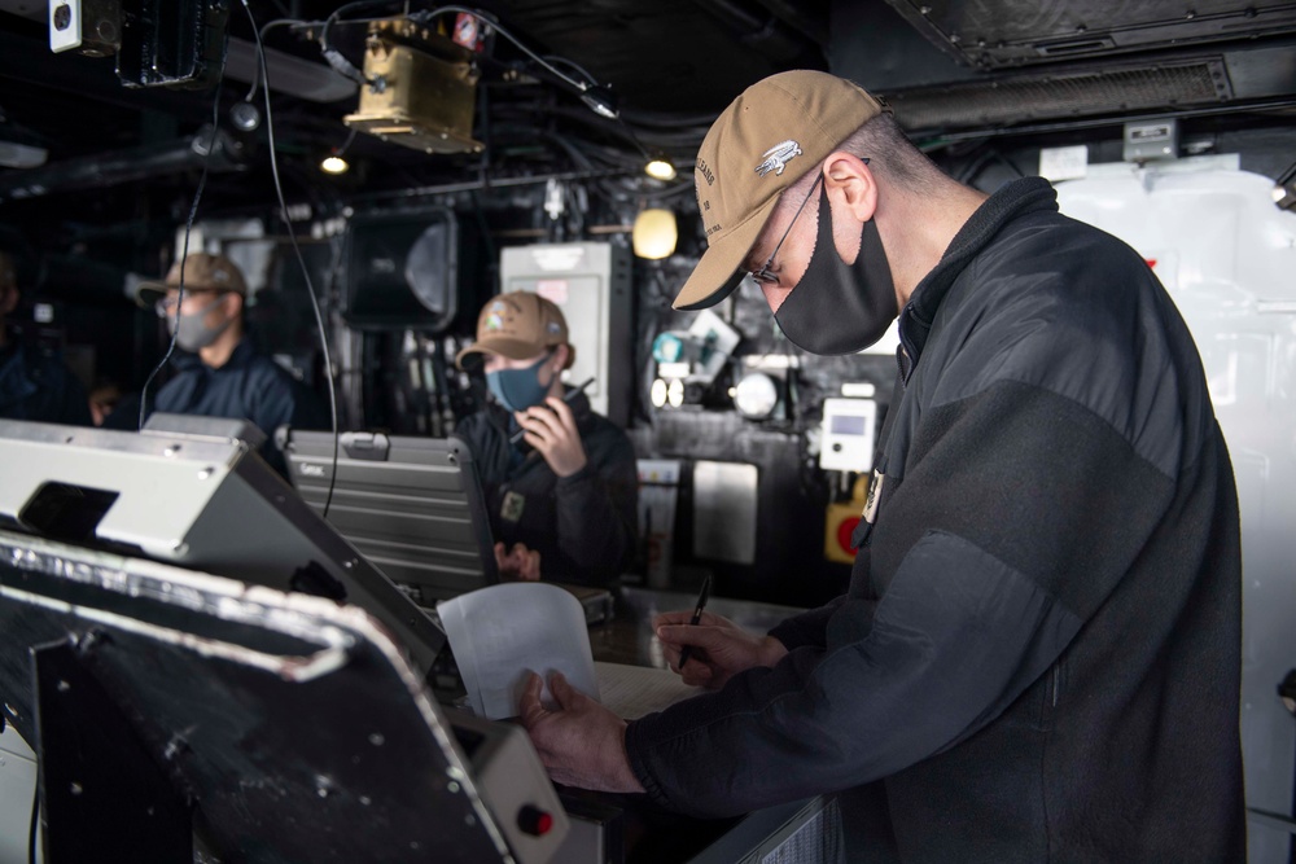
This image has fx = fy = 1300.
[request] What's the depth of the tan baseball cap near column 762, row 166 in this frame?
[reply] Looks like 1.151 metres.
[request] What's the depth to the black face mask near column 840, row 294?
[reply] Maybe 1.199 metres.
